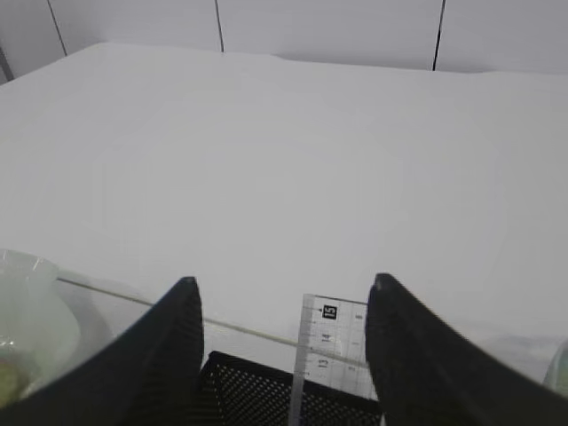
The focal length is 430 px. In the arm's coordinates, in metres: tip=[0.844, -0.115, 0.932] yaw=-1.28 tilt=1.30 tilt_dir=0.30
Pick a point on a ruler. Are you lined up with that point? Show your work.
Ruler: at (330, 346)
Spot straight below the gripper: (289, 400)
Error right in the picture ~ 0.016 m
Error up in the picture ~ 0.010 m
Picture right, in the arm's axes = (cos(yaw), sin(yaw)) = (cos(-1.28), sin(-1.28)) = (0.287, -0.958)
Picture up, in the arm's axes = (-sin(yaw), cos(yaw)) = (0.958, 0.287)
Move = error right * picture right + error up * picture up = 0.016 * (0.287, -0.958) + 0.010 * (0.958, 0.287) = (0.014, -0.012) m
New position = tip + move = (0.844, -0.115) + (0.014, -0.012) = (0.858, -0.127) m
Distance to move = sqrt(0.014**2 + (-0.012)**2) = 0.018 m
Lined up (within 0.02 m)? 0.018 < 0.02, so yes
